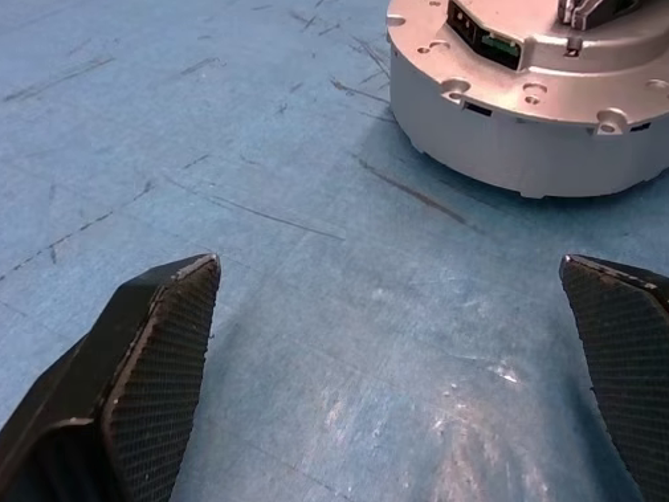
1. Who is nearer to the camera, the surface at (56, 90) or the surface at (58, 325)? Reply in plain English.
That's the surface at (58, 325).
2. depth from camera for the motor housing at (518, 141)
Reply in plain English.
That's 12.2 centimeters.
3. Give me the depth of the surface at (257, 451). Reply in plain English.
Roughly 10.2 centimeters from the viewpoint.
